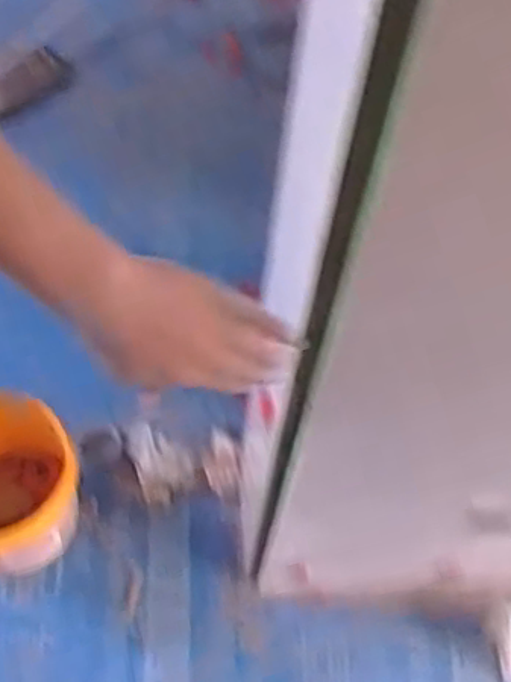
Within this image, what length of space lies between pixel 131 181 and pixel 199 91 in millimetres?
266

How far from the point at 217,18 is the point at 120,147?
403 millimetres

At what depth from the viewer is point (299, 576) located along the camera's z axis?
1341mm

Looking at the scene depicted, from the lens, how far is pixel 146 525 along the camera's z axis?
1448 mm

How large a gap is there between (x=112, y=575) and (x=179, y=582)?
10.8 centimetres

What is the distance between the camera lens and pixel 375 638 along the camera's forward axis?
54.28 inches

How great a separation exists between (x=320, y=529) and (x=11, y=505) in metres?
0.509

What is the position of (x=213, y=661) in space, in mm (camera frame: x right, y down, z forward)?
(-67, 490, 1365)

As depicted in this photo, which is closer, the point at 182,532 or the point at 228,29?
the point at 182,532

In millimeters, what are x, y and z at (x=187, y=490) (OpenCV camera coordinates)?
(-115, 248, 1463)

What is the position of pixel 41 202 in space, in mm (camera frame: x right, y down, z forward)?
(-117, -76, 467)

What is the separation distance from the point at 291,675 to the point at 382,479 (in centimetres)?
37.4

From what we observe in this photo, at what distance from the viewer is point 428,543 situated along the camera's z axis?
1.275 meters

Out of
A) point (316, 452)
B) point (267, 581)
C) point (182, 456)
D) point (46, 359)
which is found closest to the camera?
point (316, 452)

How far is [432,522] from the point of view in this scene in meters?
1.242

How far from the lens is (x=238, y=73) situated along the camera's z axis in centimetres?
185.1

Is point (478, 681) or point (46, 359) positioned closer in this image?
point (478, 681)

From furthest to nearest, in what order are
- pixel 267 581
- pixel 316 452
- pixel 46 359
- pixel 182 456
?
pixel 46 359, pixel 182 456, pixel 267 581, pixel 316 452

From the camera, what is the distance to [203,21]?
1914 mm

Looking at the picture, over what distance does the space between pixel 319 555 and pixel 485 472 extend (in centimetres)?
27.8

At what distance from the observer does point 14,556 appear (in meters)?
1.389

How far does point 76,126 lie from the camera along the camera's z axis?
1786 millimetres

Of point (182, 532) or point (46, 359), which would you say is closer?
point (182, 532)
